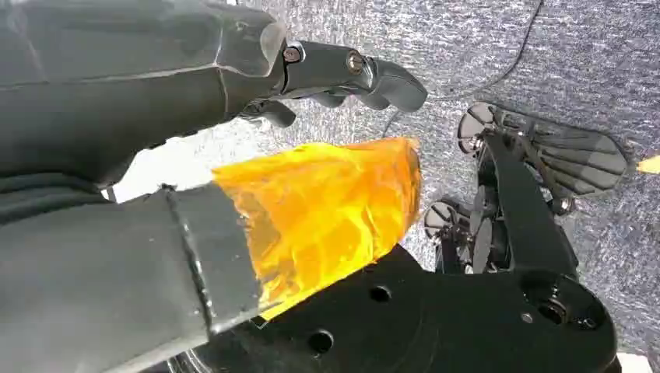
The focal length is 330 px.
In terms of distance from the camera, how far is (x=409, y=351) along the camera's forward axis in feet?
0.42

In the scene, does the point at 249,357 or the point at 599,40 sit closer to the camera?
the point at 249,357

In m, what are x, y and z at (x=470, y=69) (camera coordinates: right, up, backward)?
(0.241, 0.213, -0.594)

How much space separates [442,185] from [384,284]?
591mm

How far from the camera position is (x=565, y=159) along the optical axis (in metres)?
0.52

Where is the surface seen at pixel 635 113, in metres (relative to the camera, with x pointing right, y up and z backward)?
(0.425, 0.106, -0.467)

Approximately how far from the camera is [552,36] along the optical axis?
0.50m

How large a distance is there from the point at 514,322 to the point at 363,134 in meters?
0.64

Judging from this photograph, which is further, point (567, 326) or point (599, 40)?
point (599, 40)

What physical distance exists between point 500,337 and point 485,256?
0.13 m

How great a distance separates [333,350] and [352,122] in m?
0.72

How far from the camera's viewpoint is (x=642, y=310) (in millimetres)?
536

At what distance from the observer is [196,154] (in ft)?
4.43

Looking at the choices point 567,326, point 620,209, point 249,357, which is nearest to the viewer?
point 249,357

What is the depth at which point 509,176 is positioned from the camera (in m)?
0.38

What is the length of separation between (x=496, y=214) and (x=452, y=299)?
168 mm

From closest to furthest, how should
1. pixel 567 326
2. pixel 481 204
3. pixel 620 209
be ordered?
pixel 567 326 < pixel 481 204 < pixel 620 209

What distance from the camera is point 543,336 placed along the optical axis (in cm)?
19.3

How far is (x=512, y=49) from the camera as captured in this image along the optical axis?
0.54 metres

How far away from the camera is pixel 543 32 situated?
0.51m

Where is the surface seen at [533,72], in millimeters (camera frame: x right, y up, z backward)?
(317, 186, -530)

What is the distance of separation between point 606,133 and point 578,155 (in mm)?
46

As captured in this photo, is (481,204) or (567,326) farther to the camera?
(481,204)
